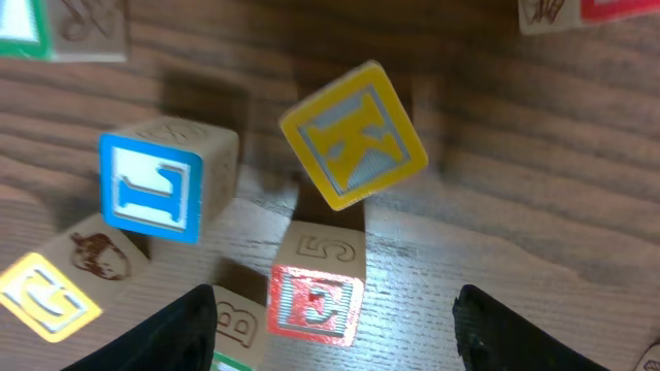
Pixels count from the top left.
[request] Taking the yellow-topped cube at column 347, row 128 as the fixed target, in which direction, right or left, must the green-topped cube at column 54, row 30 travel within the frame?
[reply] right
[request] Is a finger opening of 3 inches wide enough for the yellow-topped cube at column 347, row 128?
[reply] yes
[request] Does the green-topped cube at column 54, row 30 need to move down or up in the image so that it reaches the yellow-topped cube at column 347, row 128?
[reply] down
